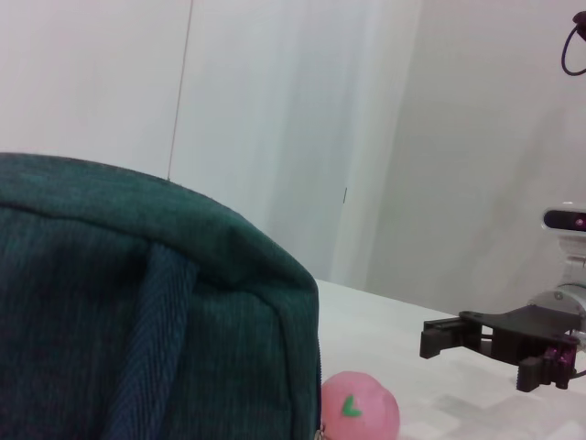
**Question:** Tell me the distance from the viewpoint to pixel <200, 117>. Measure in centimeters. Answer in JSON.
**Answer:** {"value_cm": 77}

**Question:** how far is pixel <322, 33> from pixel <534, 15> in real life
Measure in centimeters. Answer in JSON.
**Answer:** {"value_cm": 69}

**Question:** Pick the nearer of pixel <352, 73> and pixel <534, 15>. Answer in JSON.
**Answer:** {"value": "pixel <352, 73>"}

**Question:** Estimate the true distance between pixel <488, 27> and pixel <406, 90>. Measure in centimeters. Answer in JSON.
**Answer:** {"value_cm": 25}

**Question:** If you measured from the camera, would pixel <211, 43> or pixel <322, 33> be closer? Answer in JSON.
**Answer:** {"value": "pixel <211, 43>"}

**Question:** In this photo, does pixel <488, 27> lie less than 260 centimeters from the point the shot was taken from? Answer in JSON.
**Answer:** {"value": true}

